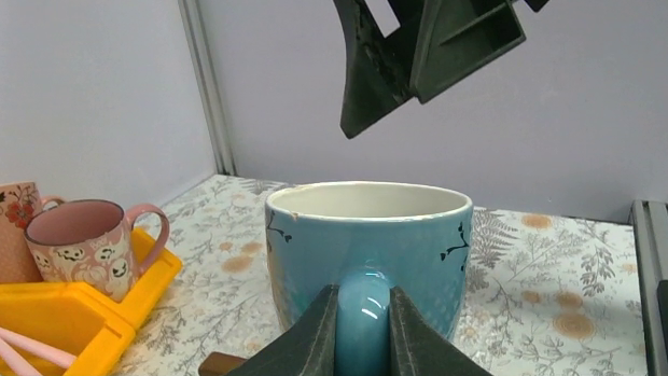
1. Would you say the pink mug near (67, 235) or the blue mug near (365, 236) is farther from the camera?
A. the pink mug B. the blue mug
A
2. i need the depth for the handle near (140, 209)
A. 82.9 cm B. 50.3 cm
B
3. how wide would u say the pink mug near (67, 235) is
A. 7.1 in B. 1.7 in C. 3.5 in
C
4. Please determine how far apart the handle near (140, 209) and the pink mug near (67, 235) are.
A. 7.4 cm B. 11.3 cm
A
